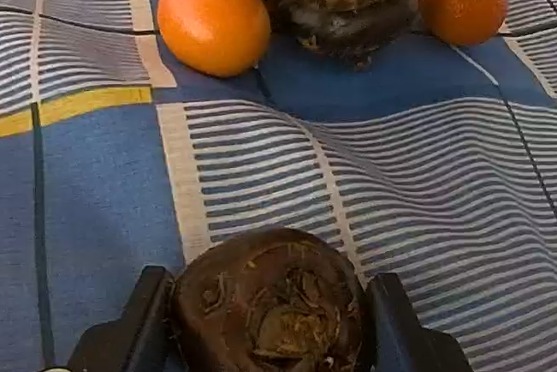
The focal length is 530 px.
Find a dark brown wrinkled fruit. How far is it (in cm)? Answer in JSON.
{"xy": [269, 320], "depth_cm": 10.0}
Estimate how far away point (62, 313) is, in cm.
11.2
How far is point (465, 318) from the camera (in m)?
0.13
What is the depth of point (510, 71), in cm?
21.3
